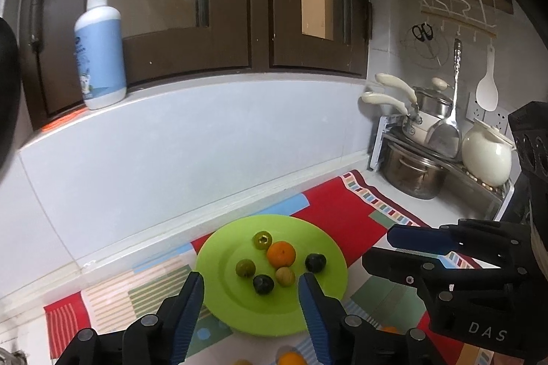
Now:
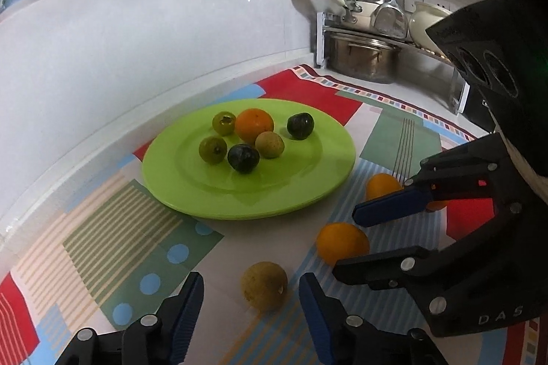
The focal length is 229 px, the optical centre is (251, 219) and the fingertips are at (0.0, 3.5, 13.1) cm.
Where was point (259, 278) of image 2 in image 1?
out of view
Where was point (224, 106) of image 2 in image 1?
[269, 219]
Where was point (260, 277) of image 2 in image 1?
out of view
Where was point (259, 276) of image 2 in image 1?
out of view
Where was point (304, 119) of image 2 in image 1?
[320, 259]
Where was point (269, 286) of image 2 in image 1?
out of view
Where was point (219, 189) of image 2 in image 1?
[239, 301]
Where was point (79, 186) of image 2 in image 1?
[147, 257]
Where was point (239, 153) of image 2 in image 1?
[260, 282]
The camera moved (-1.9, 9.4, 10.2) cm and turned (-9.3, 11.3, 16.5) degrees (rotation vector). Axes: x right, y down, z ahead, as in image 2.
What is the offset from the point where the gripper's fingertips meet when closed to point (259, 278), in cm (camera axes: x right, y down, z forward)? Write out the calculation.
In image 1: out of view, so can't triangulate
Estimated depth ~ 12.1 cm
Right of the camera = (x - centre x) * depth / focal length = (259 - 251) * 12.1 / 229 = 0.4 cm
Down from the camera = (y - centre y) * depth / focal length = (278 - 219) * 12.1 / 229 = 3.1 cm
From the fingertips = (right, down, depth) - fingertips = (0.4, 3.1, 12.1) - (0.0, 3.5, 13.1) = (0.4, -0.4, -1.0) cm
Between the fingers? yes
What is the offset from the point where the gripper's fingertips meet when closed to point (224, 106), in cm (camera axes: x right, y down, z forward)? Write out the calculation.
In image 1: (269, 219)
Lens distortion: too large to triangulate
Estimated depth ~ 28.6 cm
Right of the camera ~ -3.8 cm
Down from the camera ~ -15.6 cm
From the fingertips = (right, down, depth) - fingertips = (-3.8, -15.6, 28.6) - (0.0, 3.5, 13.1) = (-3.8, -19.1, 15.5) cm
Between the fingers? no
